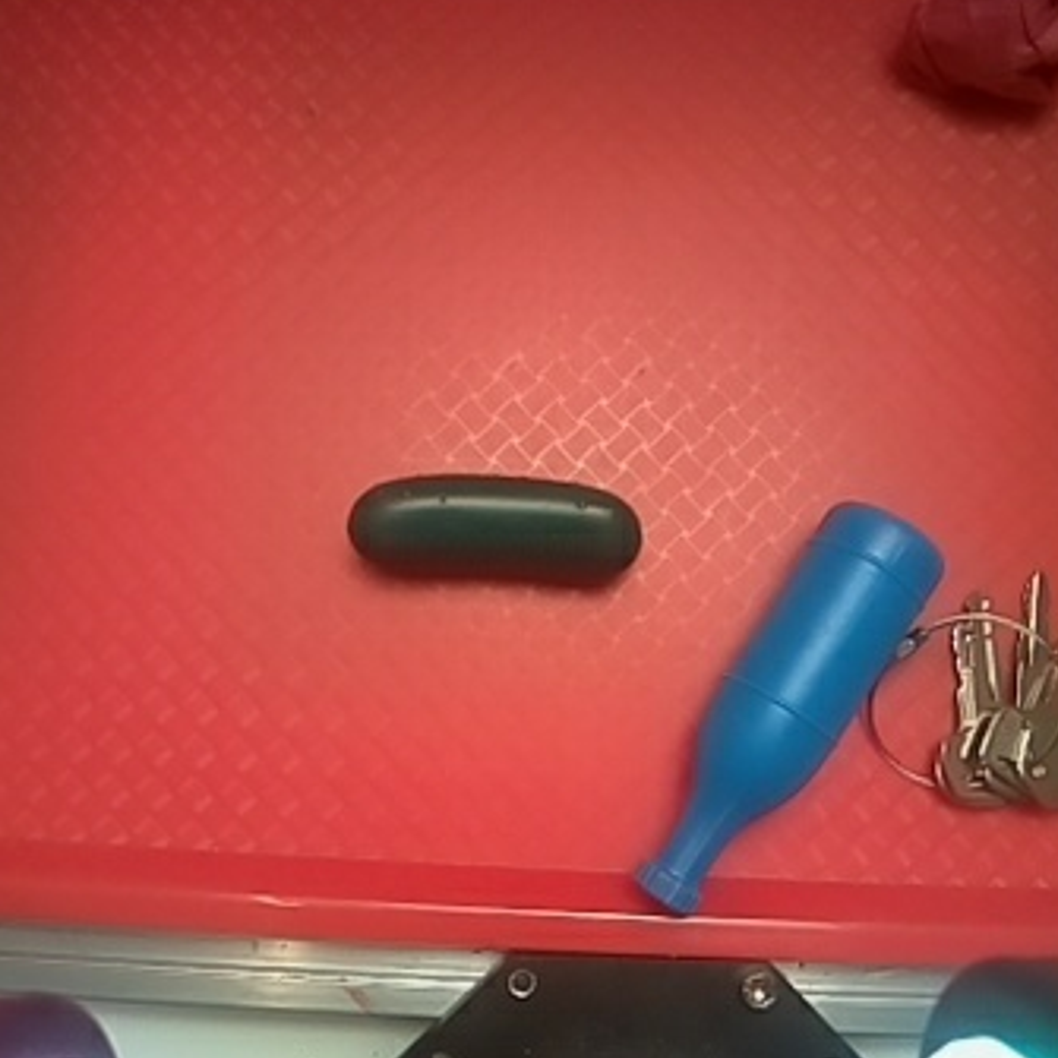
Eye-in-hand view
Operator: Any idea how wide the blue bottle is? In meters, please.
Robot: It measures about 0.031 metres.
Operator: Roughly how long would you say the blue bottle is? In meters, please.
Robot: That's around 0.110 metres.
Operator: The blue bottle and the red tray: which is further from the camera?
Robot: The red tray.
